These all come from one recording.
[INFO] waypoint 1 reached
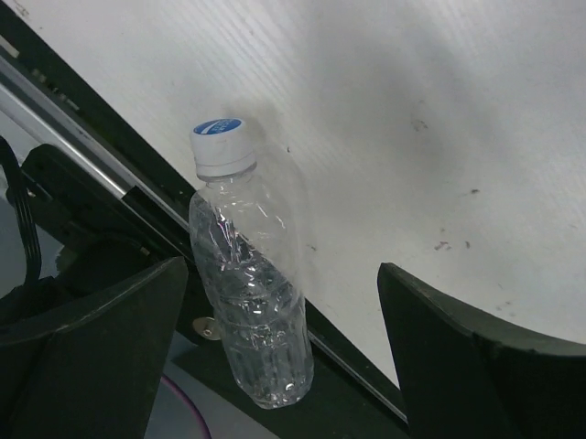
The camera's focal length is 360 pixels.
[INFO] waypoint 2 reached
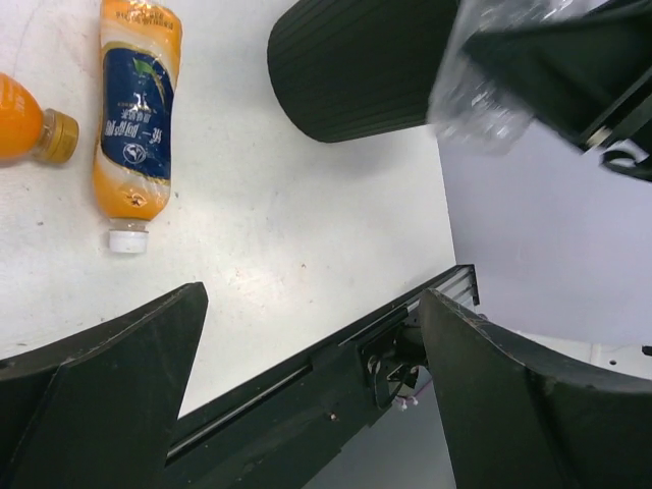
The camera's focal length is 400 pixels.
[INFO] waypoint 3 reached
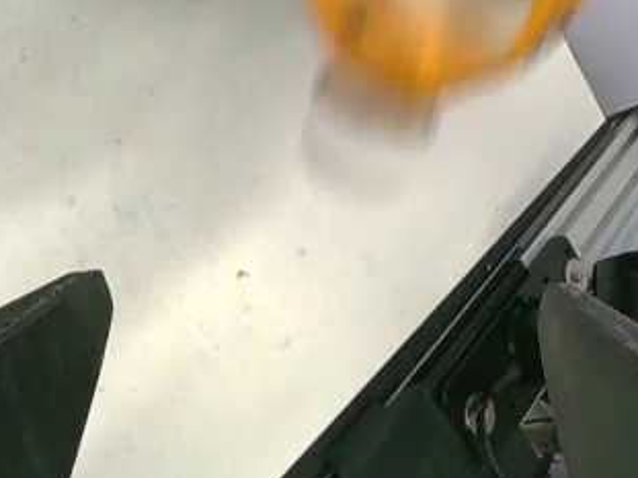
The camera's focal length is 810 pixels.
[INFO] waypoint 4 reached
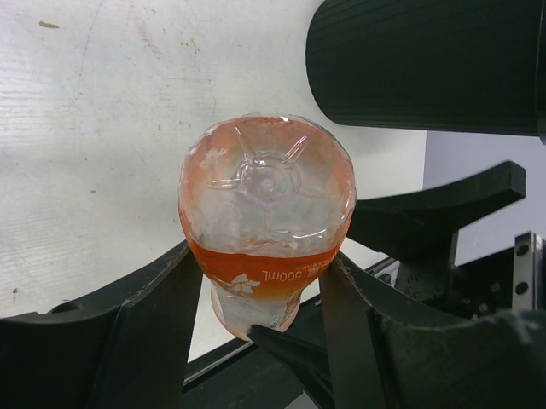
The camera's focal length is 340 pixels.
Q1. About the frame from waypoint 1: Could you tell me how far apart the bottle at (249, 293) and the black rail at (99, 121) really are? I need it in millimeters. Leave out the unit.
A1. 147

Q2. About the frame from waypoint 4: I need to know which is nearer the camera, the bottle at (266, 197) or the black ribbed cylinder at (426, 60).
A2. bottle

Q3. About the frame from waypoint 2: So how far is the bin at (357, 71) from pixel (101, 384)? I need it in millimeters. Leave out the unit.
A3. 404

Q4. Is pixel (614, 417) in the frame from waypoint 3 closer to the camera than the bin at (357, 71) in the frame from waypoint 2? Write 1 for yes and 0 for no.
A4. 1

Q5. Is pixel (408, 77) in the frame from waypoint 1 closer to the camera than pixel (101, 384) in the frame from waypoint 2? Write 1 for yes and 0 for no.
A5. 0

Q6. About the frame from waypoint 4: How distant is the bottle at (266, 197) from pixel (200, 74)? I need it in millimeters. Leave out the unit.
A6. 275

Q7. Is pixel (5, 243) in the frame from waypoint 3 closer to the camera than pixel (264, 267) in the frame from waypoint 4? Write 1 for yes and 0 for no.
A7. 0

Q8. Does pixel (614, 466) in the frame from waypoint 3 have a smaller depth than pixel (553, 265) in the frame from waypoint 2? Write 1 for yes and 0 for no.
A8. 1

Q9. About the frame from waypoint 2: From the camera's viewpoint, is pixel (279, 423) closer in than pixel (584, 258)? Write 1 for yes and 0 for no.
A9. 1

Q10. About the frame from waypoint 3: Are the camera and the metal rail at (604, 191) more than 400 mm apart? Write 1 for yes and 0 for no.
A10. 1

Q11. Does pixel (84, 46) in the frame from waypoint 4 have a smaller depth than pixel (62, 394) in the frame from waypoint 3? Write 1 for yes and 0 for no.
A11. 0

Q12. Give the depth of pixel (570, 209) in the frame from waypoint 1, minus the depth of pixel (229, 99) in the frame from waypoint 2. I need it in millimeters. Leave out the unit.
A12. -258

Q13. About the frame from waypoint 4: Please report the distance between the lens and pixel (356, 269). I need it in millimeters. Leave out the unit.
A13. 106

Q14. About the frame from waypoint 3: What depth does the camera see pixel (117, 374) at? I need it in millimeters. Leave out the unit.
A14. 413

